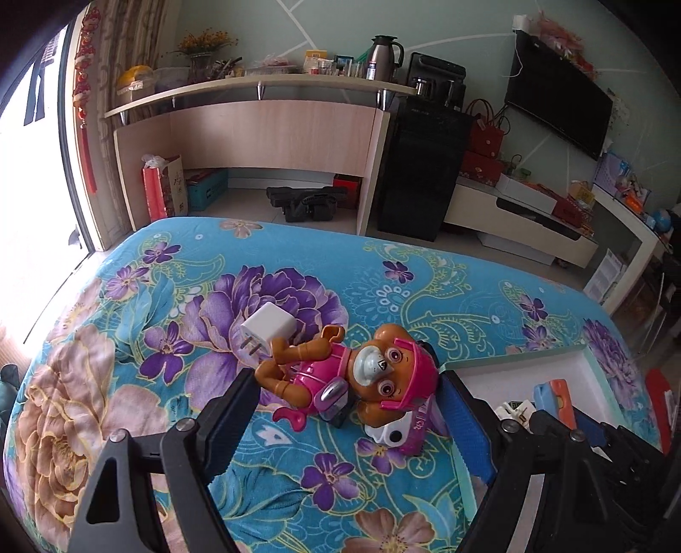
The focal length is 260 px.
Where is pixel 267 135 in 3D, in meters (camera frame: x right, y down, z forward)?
(-0.413, -0.875, 1.144)

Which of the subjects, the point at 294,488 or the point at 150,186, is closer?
the point at 294,488

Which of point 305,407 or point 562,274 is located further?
point 562,274

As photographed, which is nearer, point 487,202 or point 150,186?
point 150,186

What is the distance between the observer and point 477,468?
64mm

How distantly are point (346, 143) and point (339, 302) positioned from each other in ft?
3.88

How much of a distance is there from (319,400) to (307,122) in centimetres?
138.4

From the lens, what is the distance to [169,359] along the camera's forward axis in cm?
21.9

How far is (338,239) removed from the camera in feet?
1.34

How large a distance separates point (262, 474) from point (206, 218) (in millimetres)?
427

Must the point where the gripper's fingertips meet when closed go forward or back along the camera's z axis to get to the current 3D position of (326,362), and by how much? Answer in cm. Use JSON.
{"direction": "back", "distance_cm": 1.9}

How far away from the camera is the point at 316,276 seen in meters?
0.34

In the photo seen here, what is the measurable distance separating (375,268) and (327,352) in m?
0.27

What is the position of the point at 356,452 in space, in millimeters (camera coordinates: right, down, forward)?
(9, 128, 193)

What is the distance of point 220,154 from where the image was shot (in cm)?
120.6

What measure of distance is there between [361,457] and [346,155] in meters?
1.36

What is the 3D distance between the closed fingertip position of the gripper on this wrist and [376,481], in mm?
124

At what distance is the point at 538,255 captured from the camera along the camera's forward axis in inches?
54.71

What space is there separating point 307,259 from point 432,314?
0.19m

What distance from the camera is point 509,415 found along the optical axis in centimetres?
18.5

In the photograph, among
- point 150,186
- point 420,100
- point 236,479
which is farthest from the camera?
point 150,186

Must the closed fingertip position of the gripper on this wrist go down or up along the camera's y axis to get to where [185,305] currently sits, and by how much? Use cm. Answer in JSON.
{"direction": "up", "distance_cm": 2.8}

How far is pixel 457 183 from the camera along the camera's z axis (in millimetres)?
1137

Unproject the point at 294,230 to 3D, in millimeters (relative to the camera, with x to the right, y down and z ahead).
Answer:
(-86, -117, 420)

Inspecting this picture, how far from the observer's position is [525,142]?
1.16 metres

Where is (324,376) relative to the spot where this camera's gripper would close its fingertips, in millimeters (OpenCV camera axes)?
(-9, -2, -23)

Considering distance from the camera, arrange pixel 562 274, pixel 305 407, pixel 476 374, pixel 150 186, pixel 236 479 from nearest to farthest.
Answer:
pixel 305 407 → pixel 236 479 → pixel 476 374 → pixel 150 186 → pixel 562 274
